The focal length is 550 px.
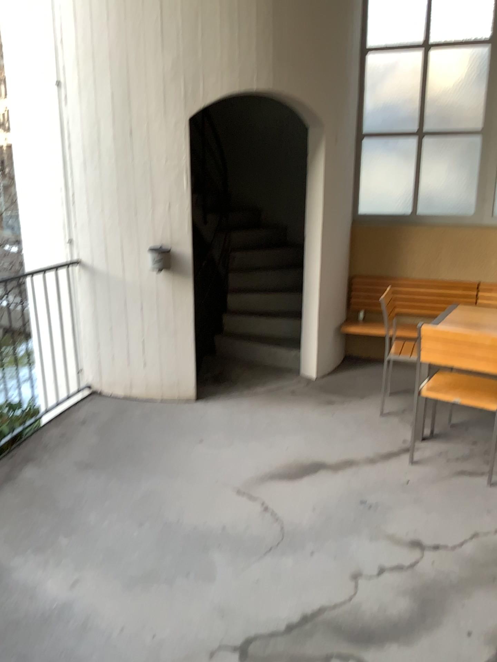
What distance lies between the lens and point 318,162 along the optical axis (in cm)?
424

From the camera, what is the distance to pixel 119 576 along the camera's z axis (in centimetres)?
227

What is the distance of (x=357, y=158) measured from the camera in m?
4.72

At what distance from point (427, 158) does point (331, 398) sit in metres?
2.29

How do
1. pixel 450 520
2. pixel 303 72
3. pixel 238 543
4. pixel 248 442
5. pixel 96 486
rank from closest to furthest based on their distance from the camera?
pixel 238 543 < pixel 450 520 < pixel 96 486 < pixel 248 442 < pixel 303 72

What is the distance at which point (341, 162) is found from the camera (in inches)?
175

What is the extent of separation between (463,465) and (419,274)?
2107 millimetres

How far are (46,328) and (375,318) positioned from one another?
2.82m

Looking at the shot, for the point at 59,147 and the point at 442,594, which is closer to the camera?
the point at 442,594

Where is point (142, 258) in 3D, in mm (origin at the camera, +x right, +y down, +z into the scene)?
(-740, -459, 3875)

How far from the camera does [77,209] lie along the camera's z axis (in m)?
3.93

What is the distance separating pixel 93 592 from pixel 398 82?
4.45 metres

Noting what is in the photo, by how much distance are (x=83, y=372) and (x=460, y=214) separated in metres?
3.45

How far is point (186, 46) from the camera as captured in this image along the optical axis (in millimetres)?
3531

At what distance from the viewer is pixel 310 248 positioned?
4.46m

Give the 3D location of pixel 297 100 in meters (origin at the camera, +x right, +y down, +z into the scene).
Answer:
(0.36, -1.58, 3.88)

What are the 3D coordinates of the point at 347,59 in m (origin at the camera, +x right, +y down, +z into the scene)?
(0.77, -2.05, 4.27)

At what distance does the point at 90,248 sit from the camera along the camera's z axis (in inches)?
155

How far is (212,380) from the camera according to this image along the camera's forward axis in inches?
178

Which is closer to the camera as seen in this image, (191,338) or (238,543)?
(238,543)

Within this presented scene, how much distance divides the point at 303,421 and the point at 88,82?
2.70 m

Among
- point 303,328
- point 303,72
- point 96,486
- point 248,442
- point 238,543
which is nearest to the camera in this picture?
point 238,543

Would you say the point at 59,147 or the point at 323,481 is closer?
the point at 323,481
